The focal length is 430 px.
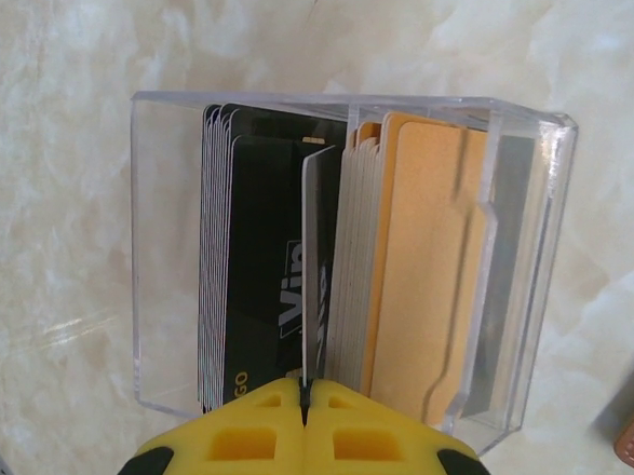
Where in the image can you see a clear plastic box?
(153, 256)

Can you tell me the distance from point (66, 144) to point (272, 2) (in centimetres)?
15.3

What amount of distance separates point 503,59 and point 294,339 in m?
0.108

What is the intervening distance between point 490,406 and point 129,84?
215mm

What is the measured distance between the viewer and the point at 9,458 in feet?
1.077

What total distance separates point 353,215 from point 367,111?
0.025 metres

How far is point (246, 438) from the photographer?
0.234ft

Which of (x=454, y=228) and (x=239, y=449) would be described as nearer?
(x=239, y=449)

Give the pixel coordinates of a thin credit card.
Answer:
(308, 256)

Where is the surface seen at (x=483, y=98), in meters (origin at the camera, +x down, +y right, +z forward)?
(-0.041, 0.049, 0.127)

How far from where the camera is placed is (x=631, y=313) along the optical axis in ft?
0.419

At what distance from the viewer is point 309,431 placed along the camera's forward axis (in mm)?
69

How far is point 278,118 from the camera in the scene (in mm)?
109

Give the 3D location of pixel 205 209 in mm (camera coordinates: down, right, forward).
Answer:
(-7, -29, 110)

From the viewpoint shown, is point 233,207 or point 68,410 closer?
point 233,207

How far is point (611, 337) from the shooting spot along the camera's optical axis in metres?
0.131

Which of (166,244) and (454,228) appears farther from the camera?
(166,244)

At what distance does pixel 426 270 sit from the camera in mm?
110

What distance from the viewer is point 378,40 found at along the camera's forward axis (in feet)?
0.501
